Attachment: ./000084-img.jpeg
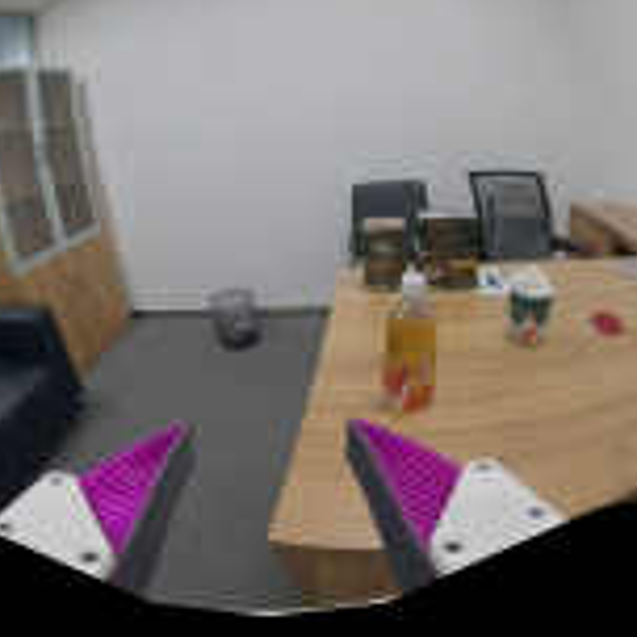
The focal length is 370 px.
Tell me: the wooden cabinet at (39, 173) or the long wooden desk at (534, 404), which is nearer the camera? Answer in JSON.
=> {"answer": "long wooden desk"}
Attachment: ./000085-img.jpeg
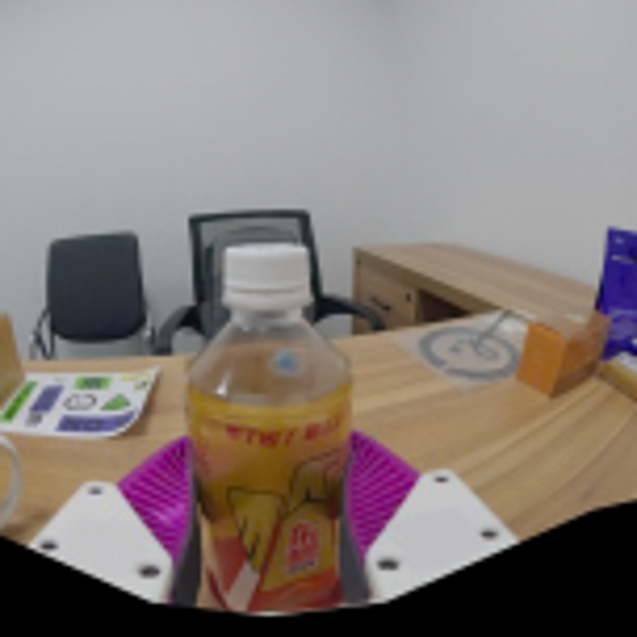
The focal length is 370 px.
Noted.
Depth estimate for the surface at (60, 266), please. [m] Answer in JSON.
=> {"answer_m": 1.06}
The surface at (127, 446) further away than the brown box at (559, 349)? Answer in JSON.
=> {"answer": false}
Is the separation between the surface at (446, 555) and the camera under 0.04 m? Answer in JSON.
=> {"answer": false}
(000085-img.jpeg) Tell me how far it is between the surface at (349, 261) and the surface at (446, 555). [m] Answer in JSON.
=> {"answer_m": 1.61}
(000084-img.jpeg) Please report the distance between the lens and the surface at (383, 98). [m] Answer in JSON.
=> {"answer_m": 1.54}
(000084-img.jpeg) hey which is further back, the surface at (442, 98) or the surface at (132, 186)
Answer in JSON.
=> {"answer": "surface at (132, 186)"}
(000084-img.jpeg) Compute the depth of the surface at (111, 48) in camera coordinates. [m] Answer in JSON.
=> {"answer_m": 1.42}
